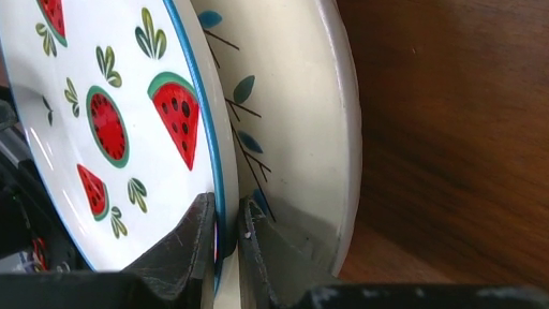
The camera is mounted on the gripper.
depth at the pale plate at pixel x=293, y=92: 127 millimeters
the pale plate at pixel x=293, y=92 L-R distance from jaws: 20 millimeters to the right
